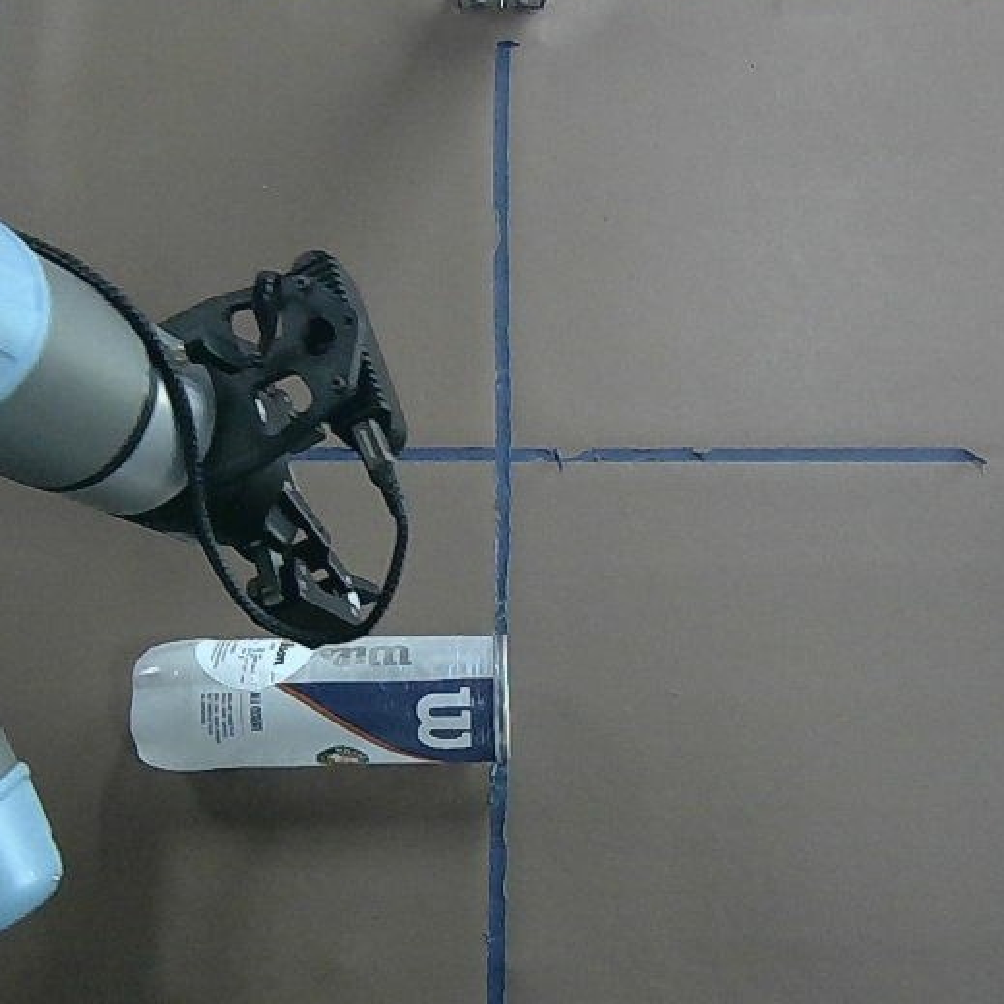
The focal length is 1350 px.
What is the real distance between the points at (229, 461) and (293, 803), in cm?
32.5
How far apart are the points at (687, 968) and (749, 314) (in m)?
0.444
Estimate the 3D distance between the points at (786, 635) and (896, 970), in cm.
21.2
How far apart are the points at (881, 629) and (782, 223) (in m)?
0.313
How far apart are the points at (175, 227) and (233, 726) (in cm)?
40.1
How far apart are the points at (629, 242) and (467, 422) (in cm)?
18.6
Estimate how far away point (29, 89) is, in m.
0.990
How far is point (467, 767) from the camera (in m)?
0.818
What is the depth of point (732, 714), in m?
0.835
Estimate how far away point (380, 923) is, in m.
0.789
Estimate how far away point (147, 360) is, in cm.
48.3
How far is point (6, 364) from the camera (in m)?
0.417
